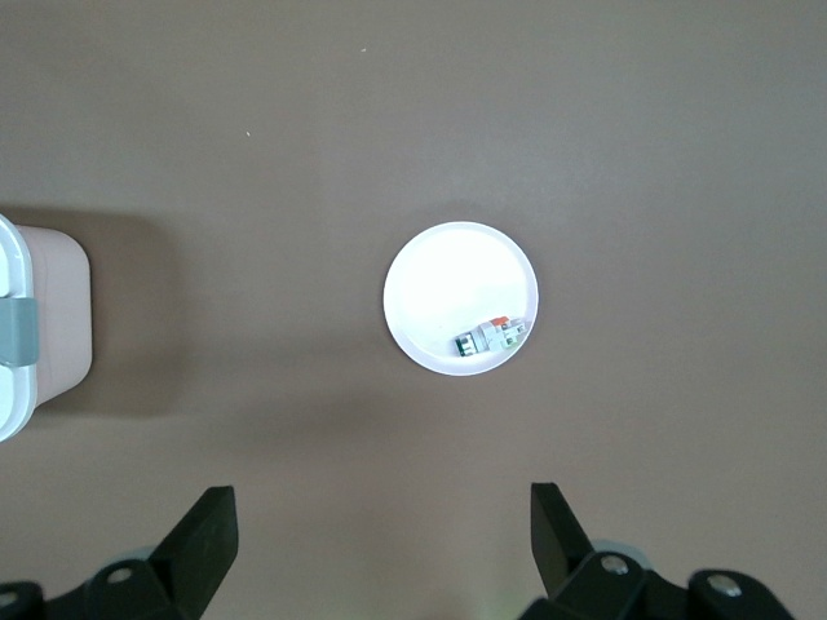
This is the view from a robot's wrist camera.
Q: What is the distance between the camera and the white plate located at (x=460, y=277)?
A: 60.9cm.
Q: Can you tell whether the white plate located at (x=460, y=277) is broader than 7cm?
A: Yes.
